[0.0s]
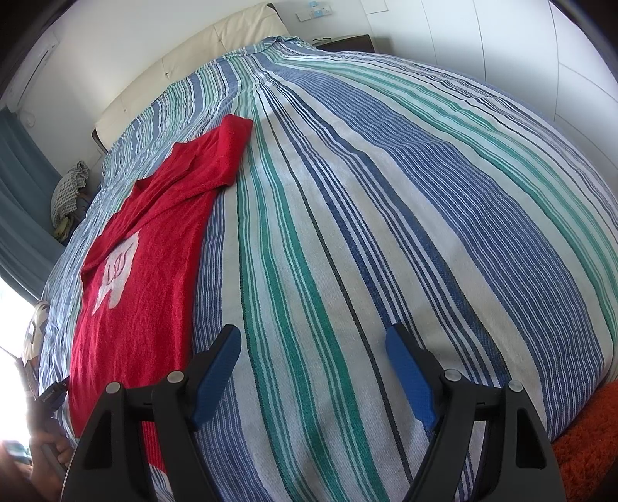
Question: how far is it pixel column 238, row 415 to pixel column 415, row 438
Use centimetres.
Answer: approximately 9.0 cm

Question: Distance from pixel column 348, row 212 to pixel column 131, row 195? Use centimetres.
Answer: approximately 48.1 cm

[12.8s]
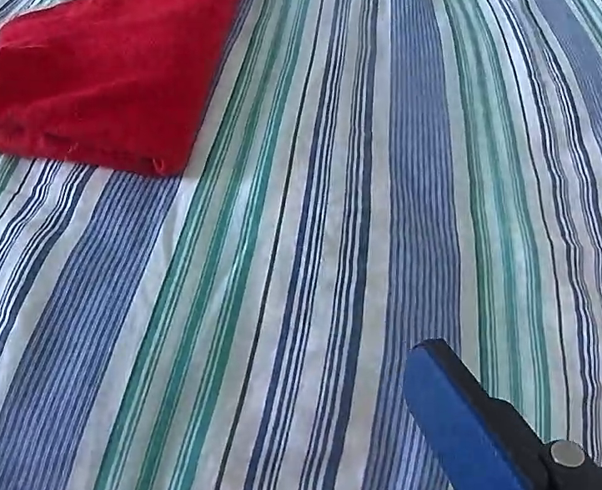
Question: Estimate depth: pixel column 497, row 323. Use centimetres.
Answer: approximately 32.2 cm

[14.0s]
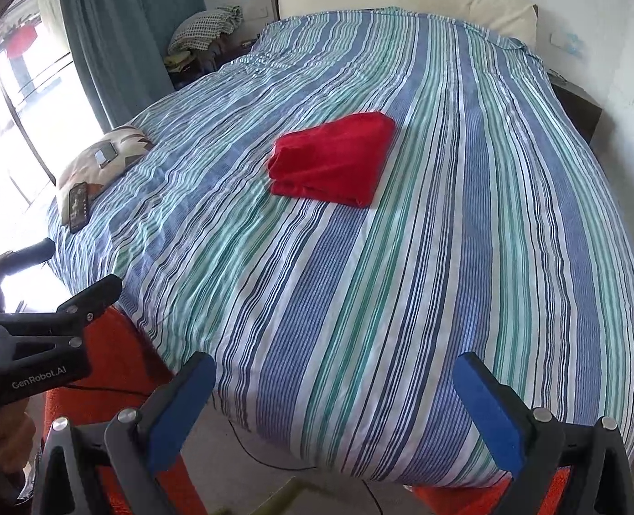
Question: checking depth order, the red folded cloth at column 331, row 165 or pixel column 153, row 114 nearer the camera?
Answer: the red folded cloth at column 331, row 165

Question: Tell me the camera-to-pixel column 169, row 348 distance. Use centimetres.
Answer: approximately 38.3 cm

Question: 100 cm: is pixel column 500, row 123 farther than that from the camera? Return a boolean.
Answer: false

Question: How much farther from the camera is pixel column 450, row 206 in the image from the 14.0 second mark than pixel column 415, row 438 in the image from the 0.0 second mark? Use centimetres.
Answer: 34.2 cm

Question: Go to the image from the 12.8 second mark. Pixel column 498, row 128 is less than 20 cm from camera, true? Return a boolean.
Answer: false

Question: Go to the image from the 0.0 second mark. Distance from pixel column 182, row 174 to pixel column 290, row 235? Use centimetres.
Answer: approximately 23.7 cm

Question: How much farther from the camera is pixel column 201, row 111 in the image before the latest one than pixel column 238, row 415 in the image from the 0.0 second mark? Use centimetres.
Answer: 28.6 cm

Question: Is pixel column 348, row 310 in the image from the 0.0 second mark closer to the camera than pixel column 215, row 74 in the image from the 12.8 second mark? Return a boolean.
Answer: true

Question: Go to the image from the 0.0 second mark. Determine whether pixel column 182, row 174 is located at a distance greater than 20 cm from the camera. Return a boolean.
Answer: true

